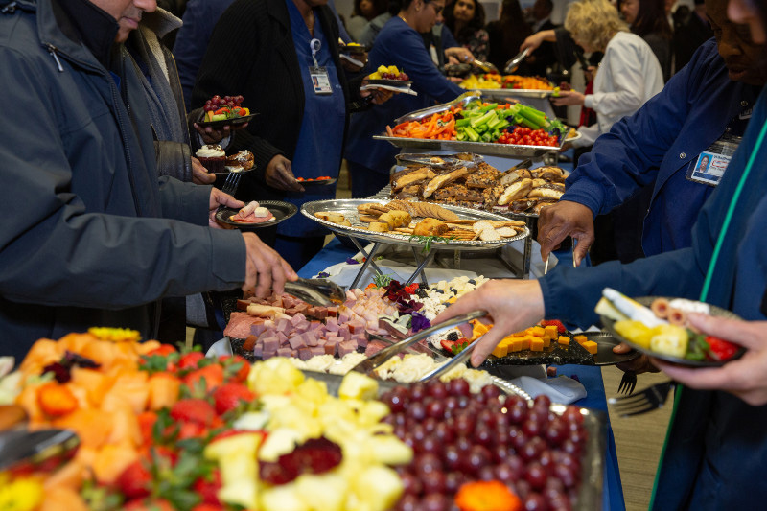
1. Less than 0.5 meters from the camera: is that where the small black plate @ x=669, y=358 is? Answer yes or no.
No.
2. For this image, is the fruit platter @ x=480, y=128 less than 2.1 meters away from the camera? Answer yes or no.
No.
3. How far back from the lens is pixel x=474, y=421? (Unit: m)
Around 1.11 meters.
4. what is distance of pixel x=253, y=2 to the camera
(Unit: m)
Its depth is about 2.28 meters.
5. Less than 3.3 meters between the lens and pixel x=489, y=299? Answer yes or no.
Yes.
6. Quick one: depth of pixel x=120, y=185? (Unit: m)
Close to 1.44 meters.
